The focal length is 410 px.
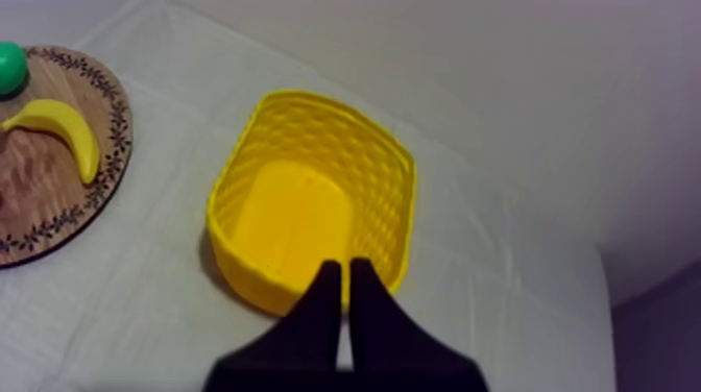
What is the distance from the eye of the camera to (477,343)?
18.55 inches

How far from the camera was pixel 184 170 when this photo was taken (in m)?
0.410

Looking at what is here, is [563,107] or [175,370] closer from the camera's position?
[175,370]

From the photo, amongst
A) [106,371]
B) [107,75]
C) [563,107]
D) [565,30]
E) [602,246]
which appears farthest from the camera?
[602,246]

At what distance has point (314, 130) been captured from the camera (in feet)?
1.463

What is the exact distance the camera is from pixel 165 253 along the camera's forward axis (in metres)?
0.354

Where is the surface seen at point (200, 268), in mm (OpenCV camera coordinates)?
(-155, 68, 365)

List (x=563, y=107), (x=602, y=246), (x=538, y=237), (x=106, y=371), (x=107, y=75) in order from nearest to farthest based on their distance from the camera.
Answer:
(x=106, y=371) < (x=107, y=75) < (x=563, y=107) < (x=538, y=237) < (x=602, y=246)

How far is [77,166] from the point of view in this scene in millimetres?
324

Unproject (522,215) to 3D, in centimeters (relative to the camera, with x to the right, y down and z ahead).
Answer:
(27.3, 3.0, 65.5)

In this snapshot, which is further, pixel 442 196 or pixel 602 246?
pixel 602 246

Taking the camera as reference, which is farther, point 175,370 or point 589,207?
point 589,207

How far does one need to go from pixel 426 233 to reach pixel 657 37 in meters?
0.460

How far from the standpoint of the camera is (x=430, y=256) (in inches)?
20.08

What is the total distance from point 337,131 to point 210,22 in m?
0.305

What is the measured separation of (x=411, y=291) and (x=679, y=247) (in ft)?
2.319

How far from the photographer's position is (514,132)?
61.5 cm

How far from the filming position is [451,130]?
63.4 cm

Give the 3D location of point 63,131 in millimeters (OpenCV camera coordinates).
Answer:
(-305, -67, 329)

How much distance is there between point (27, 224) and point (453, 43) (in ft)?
1.856

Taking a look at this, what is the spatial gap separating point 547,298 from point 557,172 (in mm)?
220

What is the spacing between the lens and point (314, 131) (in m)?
0.448
